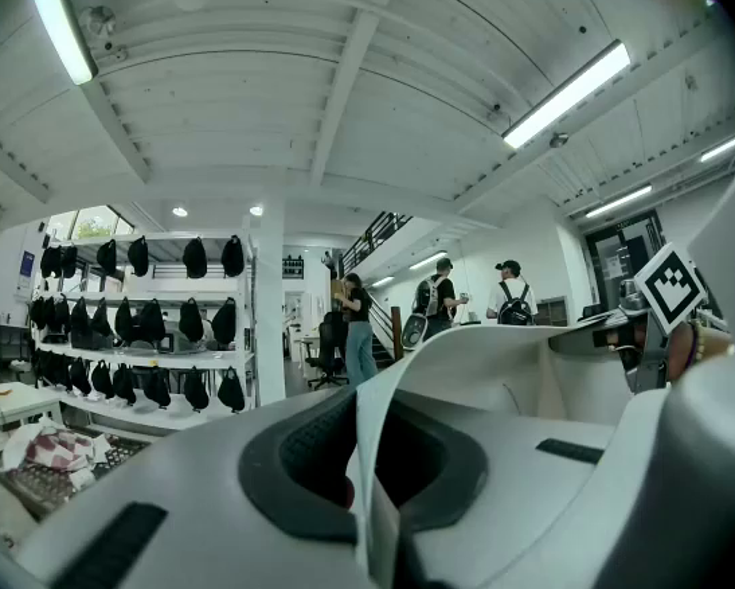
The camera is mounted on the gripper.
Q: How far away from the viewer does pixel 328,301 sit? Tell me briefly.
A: Measured from the camera, pixel 328,301 is 372 cm away.
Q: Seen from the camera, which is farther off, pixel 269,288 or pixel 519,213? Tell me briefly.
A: Between pixel 269,288 and pixel 519,213, the greater distance from the camera belongs to pixel 519,213.
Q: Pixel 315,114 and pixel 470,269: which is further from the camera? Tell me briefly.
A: Of pixel 315,114 and pixel 470,269, the more distant from the viewpoint is pixel 470,269.
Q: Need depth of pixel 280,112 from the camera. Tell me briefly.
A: The z-distance from the camera to pixel 280,112 is 119 cm.
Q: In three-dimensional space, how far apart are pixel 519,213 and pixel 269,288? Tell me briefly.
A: The distance separating pixel 519,213 and pixel 269,288 is roughly 385 cm.
